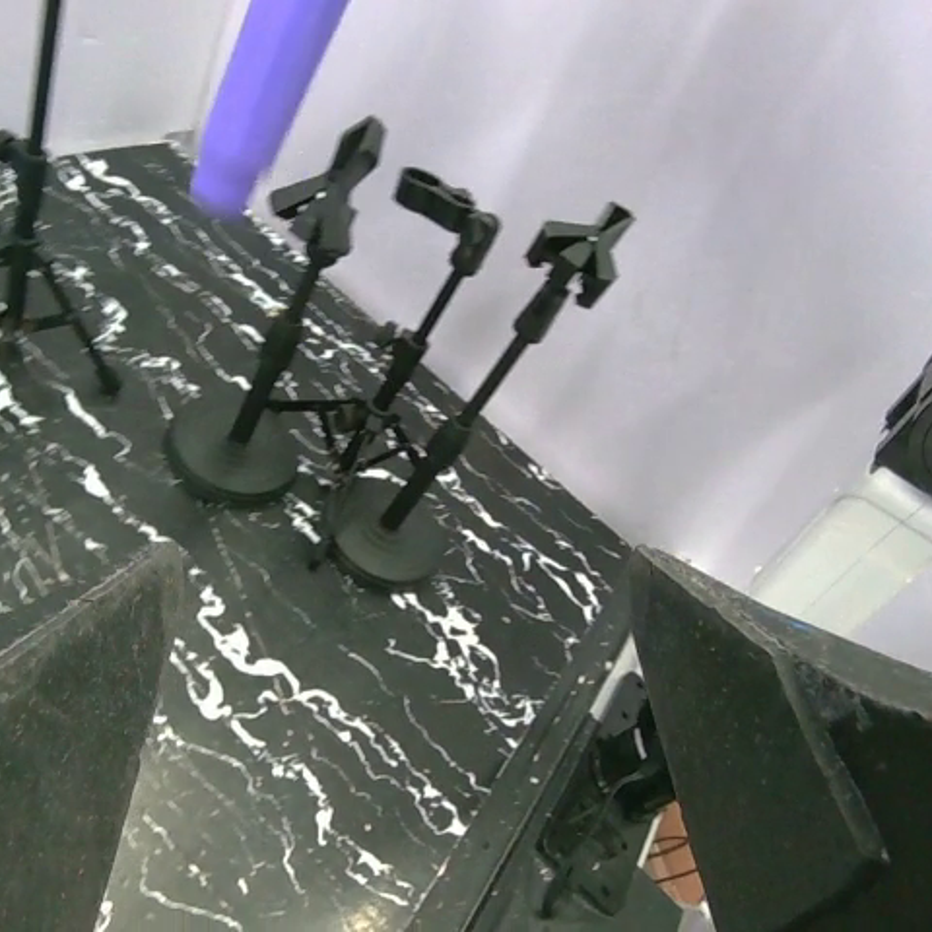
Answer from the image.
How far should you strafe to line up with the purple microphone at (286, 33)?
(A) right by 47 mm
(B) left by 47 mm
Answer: B
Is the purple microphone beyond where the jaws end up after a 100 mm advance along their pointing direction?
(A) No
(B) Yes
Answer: B
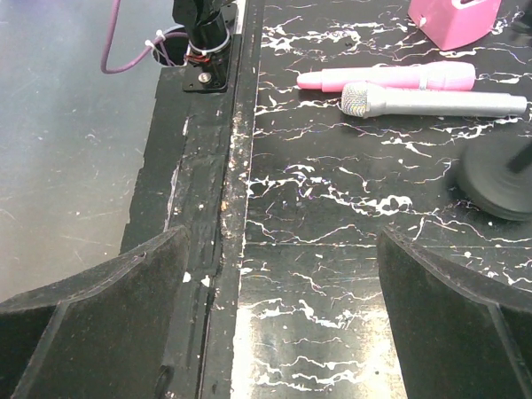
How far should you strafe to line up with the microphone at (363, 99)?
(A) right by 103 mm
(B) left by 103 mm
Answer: A
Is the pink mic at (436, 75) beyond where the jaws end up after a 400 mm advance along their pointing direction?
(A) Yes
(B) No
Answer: B
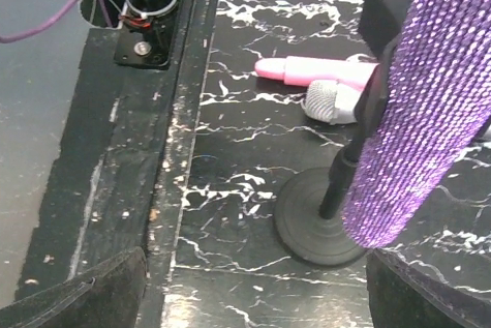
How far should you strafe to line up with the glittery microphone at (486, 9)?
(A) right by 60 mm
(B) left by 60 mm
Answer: A
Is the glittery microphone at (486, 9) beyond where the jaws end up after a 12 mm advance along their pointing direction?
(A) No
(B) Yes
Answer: B
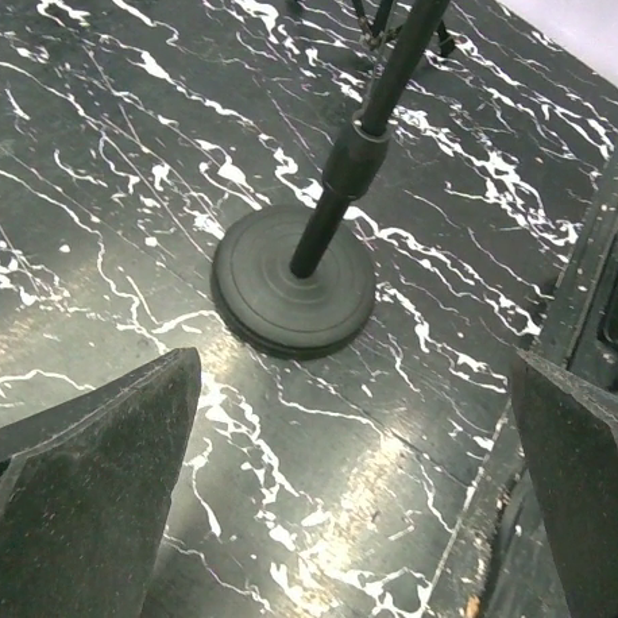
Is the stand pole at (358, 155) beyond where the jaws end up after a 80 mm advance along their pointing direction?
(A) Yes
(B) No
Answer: A
